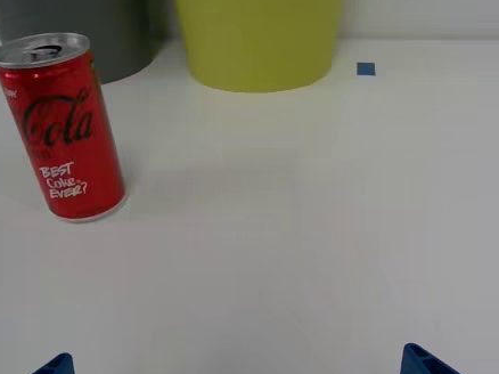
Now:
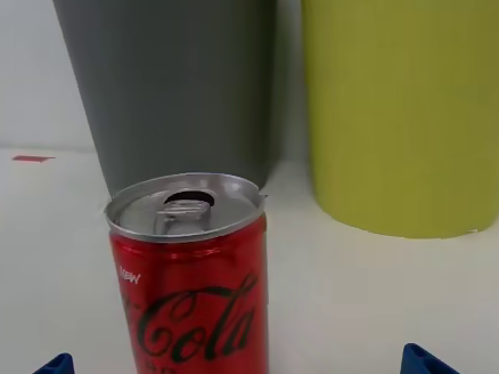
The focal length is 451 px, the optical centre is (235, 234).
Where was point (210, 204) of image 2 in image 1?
[58, 50]
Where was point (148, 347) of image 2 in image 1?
[30, 138]
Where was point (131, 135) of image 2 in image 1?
[24, 18]
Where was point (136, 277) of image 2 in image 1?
[14, 92]
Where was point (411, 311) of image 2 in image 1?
[235, 139]
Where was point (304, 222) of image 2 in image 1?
[176, 88]
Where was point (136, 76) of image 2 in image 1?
out of view
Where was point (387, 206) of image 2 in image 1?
[234, 70]
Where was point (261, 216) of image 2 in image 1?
[87, 52]
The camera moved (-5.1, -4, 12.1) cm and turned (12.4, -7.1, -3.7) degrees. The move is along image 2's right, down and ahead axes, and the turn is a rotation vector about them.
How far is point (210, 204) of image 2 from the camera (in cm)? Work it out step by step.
Same point in image 1: (58, 50)
Lens distortion: small
With the camera's turn undone = (58, 50) rotated by (-12.4, 7.1, 3.7) degrees = (136, 153)
Shift in x = 136 - 210 = -74 px
Pixels from centre = 136 - 235 = -99 px
Depth = (focal length * move right - pixels from centre * move ahead) / shift = (451 * (-5.1) - (-99) * 12.1) / (-74) = (-2300.1 - (-1197.9)) / (-74) = -1102.2 / (-74) = 14.9 cm
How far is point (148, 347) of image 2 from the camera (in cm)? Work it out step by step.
Same point in image 1: (30, 138)
Lens distortion: small
With the camera's turn undone = (30, 138) rotated by (-12.4, 7.1, 3.7) degrees = (101, 229)
Shift in y = 229 - 347 = -118 px
Pixels from centre = 229 - 234 = -5 px
Depth = (focal length * move down - pixels from centre * move ahead) / shift = (451 * (-4) - (-5) * 12.1) / (-118) = (-1804 - (-60.5)) / (-118) = -1743.5 / (-118) = 14.8 cm
